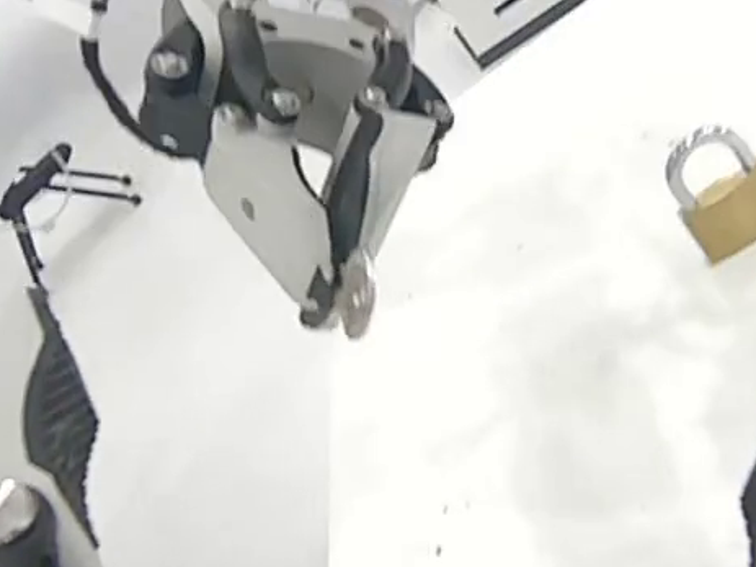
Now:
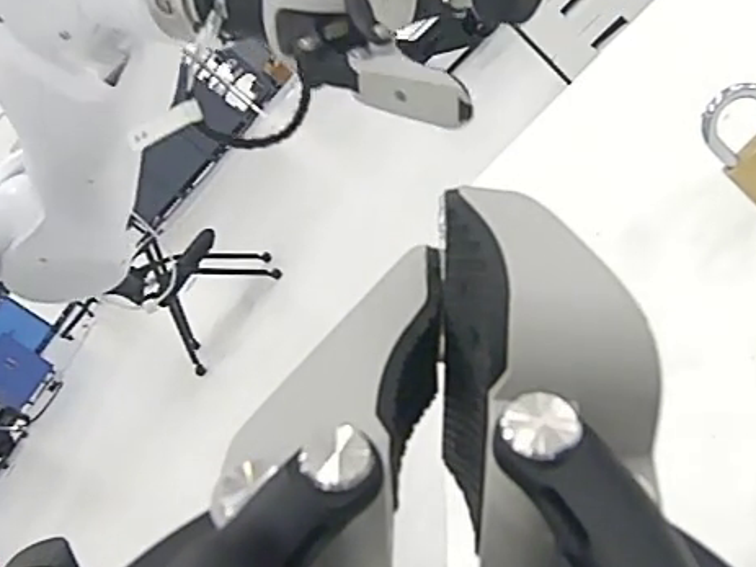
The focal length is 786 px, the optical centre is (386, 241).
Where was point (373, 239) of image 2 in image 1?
hidden
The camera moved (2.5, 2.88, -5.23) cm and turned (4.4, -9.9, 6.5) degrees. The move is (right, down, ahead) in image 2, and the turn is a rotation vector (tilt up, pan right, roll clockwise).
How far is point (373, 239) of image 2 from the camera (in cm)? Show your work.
Same point in image 1: hidden, so can't triangulate
Estimated depth ≈ 296.7 cm
